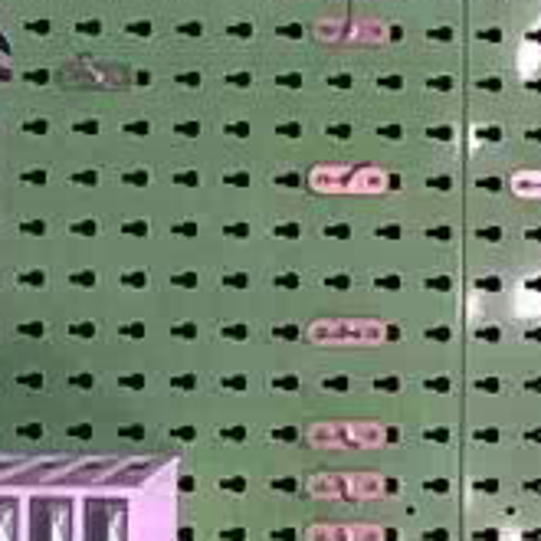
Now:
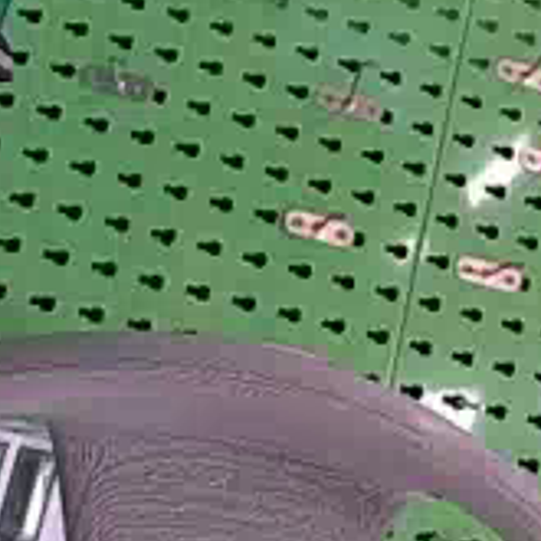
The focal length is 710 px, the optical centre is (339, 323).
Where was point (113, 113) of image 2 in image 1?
[100, 110]
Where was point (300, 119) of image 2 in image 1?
[299, 62]
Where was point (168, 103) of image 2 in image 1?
[154, 83]
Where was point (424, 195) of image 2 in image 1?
[457, 111]
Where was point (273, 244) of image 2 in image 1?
[302, 209]
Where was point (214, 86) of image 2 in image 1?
[198, 51]
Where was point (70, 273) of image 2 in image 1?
[100, 293]
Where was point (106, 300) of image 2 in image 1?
[143, 312]
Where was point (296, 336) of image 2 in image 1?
[349, 303]
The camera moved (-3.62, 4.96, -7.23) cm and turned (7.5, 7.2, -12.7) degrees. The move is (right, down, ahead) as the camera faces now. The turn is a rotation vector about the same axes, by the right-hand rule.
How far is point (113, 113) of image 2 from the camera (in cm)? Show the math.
Match in image 1: (100, 110)
Lens distortion: small
Corrected for the turn = (100, 110) rotated by (-7.5, -7.2, 12.7) degrees = (51, 143)
Disparity in x = 51 - 113 = -62 px
Pixels from centre = 51 - 339 = -288 px
Depth = (focal length · move right - pixels from centre · move ahead) / disparity = (710 · (-3.62) - (-288) · (-7.23)) / (-62) = (-2570.2 - 2082.24) / (-62) = -4652.44 / (-62) = 75.0 cm
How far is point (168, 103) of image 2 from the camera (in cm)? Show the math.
Match in image 1: (154, 83)
Lens distortion: small
Corrected for the turn = (154, 83) rotated by (-7.5, -7.2, 12.7) degrees = (113, 131)
Disparity in x = 113 - 168 = -55 px
Pixels from centre = 113 - 339 = -226 px
Depth = (focal length · move right - pixels from centre · move ahead) / disparity = (710 · (-3.62) - (-226) · (-7.23)) / (-55) = (-2570.2 - 1633.98) / (-55) = -4204.18 / (-55) = 76.4 cm
